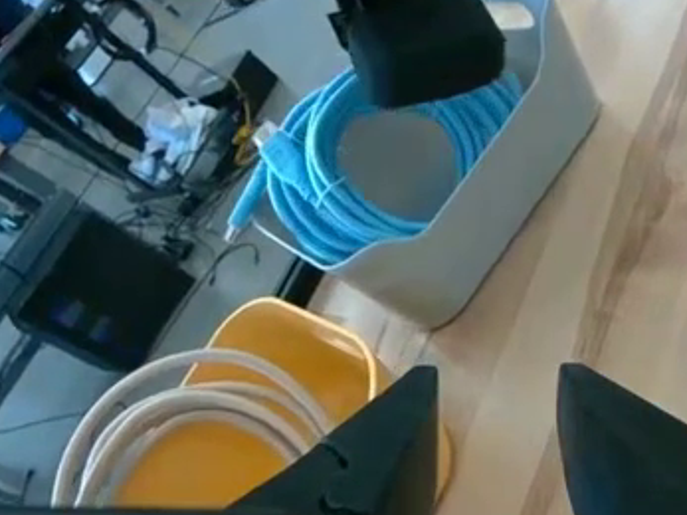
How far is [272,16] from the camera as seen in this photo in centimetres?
426.7

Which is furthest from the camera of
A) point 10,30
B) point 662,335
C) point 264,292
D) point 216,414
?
point 10,30

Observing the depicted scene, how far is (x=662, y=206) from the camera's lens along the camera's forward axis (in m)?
0.30

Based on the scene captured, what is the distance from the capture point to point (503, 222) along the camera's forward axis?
1.139ft

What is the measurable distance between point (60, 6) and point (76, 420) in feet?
5.87

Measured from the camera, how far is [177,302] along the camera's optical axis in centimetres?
283.7

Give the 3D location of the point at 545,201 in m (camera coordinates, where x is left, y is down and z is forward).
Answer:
(-0.117, -0.033, 0.360)

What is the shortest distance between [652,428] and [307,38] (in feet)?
12.21

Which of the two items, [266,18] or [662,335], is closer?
[662,335]

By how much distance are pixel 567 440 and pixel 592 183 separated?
277 mm

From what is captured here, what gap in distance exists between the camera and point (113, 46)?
11.006 feet

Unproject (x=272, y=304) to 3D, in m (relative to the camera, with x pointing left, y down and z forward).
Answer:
(0.036, 0.024, 0.341)

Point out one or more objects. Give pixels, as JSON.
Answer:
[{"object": "blue cable", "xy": [329, 193]}]

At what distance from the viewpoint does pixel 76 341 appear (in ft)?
8.61

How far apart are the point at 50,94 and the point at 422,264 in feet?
11.13

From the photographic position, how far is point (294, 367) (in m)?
0.37

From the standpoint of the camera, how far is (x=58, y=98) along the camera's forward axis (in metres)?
3.34

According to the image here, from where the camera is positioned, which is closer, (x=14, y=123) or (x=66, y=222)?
(x=66, y=222)
